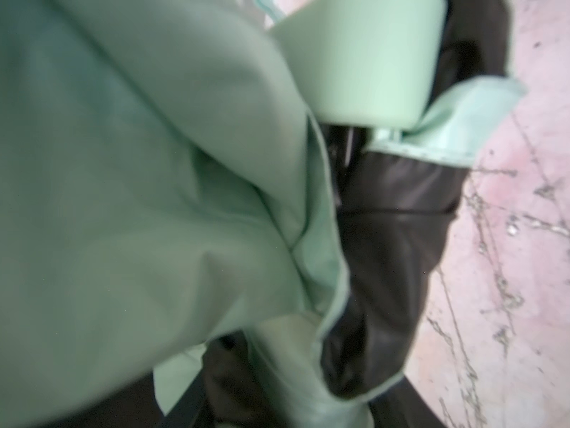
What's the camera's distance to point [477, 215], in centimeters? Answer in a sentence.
From where the picture was taken, point [477, 215] is about 9.5 cm away.
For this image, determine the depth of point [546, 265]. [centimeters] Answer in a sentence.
The distance between the lens and point [546, 265] is 9.1 cm.
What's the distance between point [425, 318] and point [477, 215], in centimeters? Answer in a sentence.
The direct distance between point [425, 318] and point [477, 215] works out to 5.2 cm.
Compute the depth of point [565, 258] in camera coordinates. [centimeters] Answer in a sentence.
Point [565, 258] is at a depth of 8.8 cm.
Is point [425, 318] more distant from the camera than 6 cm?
yes
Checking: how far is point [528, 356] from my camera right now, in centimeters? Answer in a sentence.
Point [528, 356] appears at a camera distance of 10.2 cm.
